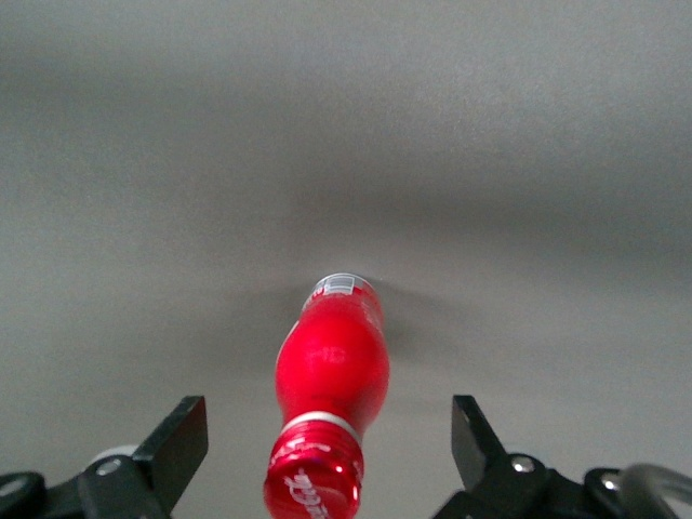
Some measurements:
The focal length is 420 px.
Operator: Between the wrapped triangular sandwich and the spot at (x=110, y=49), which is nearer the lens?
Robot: Wrapped triangular sandwich not found
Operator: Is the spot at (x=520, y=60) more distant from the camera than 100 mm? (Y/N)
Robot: Y
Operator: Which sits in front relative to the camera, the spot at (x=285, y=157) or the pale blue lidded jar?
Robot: Not in the image
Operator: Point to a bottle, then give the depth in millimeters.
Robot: (x=330, y=373), 149 mm
